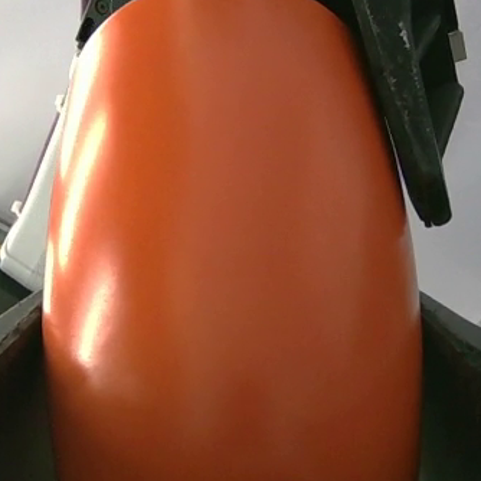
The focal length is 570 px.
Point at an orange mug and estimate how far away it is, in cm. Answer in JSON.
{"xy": [232, 316], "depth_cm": 8.4}
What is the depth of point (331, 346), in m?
0.085
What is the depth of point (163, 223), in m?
0.092
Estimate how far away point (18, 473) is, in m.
0.094
